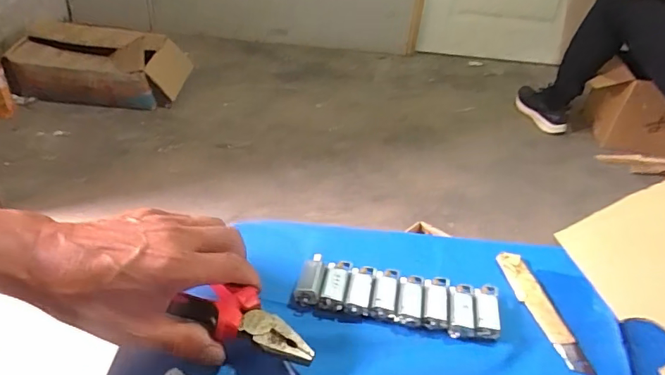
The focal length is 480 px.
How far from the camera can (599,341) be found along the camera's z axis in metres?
0.38

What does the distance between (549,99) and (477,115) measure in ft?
0.87

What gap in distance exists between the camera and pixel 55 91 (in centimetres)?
170.7

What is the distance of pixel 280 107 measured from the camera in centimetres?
178.7

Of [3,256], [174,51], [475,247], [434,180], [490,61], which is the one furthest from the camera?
[490,61]

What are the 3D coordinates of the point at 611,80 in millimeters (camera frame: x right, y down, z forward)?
(960, -367, 1658)

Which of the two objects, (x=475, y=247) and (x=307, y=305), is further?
(x=475, y=247)

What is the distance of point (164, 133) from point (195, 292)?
1.44 metres

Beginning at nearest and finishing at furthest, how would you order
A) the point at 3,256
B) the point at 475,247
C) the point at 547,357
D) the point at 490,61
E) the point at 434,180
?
the point at 3,256
the point at 547,357
the point at 475,247
the point at 434,180
the point at 490,61

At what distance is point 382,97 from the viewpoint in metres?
1.88

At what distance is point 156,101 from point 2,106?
47.7cm

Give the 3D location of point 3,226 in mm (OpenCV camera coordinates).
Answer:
(-206, 24, 302)

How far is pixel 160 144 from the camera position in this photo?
64.89 inches

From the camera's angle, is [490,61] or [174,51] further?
[490,61]

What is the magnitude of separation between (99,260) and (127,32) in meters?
1.77

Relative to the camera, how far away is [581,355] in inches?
14.52

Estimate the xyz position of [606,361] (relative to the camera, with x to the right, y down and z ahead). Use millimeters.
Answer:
(207, 132, 365)

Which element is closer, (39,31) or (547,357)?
(547,357)

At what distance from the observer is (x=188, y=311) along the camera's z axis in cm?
34.0

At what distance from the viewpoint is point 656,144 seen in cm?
159.8

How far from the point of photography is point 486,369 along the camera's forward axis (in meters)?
0.35

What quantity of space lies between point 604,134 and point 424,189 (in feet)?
2.22

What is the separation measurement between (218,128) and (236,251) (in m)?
1.38
